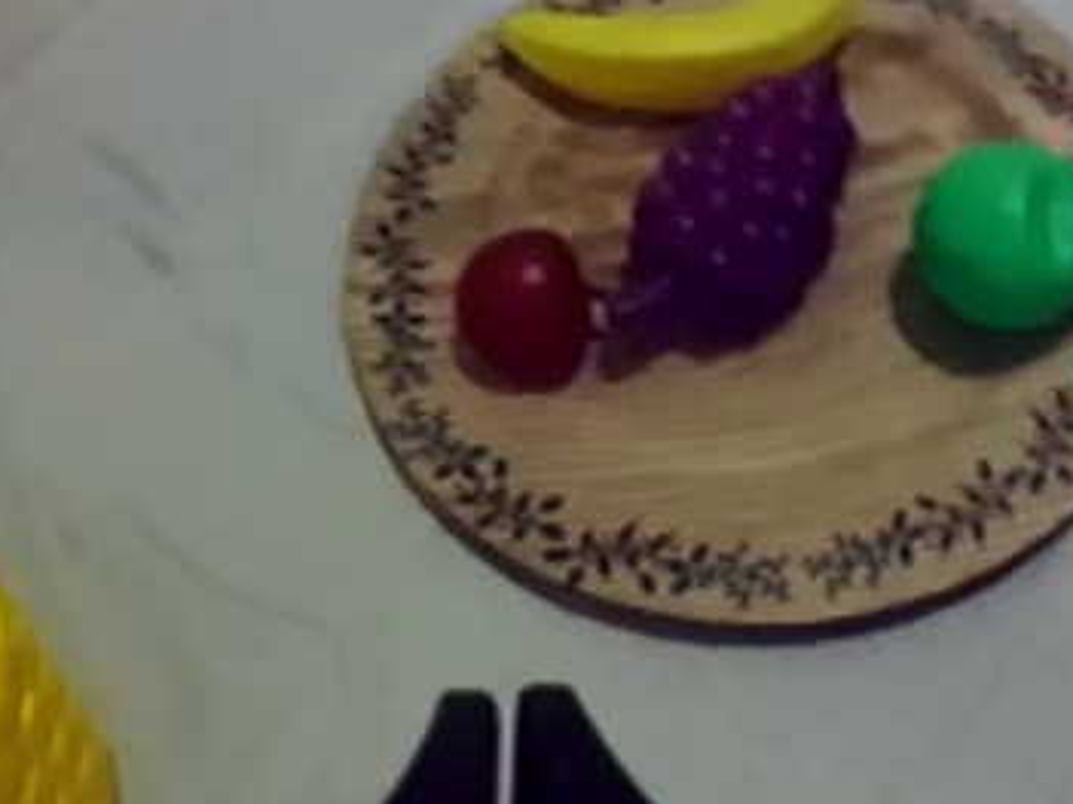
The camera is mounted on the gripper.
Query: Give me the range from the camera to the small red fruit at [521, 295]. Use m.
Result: It's 0.404 meters away.
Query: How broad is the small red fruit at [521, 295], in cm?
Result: About 4.6 centimeters.
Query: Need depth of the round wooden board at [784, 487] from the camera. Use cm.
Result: 38.8 centimeters, roughly.
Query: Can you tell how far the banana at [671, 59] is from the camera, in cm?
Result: The banana at [671, 59] sits about 44.4 centimeters away.
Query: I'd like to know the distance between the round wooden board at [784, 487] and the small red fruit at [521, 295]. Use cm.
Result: My estimate is 11.1 centimeters.
